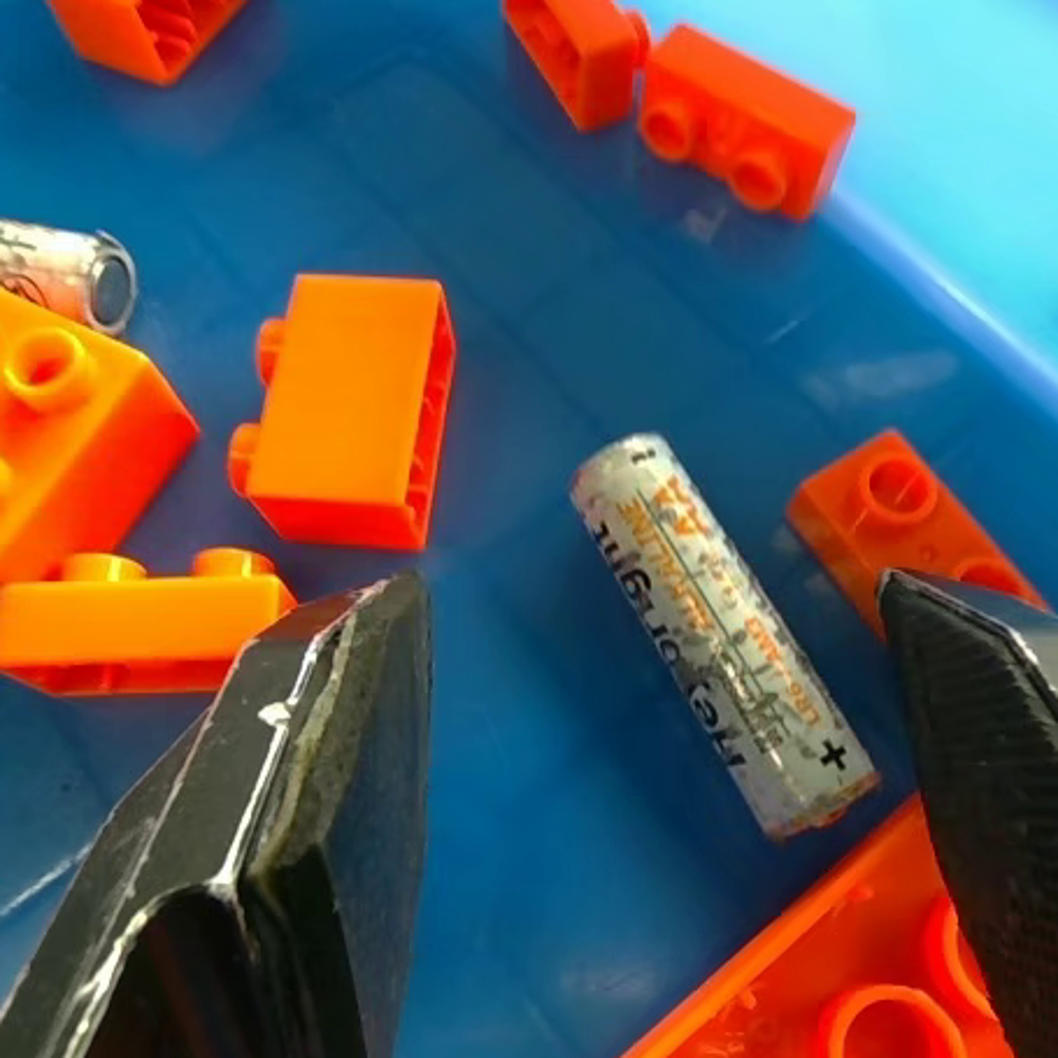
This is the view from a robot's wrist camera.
* **width of the battery in scene (centimetres):** 1.4
* **real length of the battery (centimetres):** 5.0
* **camera-to-battery distance (centimetres):** 10.7
